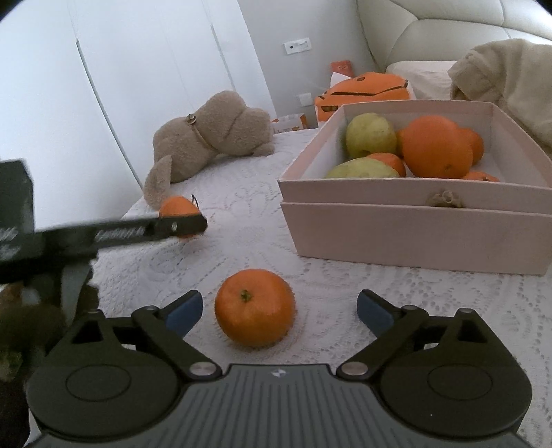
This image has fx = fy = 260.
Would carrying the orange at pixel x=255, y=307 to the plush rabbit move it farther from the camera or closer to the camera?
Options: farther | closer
farther
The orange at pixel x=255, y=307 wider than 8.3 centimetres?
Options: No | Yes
No
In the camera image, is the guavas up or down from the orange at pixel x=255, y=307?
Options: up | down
up
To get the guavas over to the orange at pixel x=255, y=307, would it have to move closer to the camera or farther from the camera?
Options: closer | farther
closer
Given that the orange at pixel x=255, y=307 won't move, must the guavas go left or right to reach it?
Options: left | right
left
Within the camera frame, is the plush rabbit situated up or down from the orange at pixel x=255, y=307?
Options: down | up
up
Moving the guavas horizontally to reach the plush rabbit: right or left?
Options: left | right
left
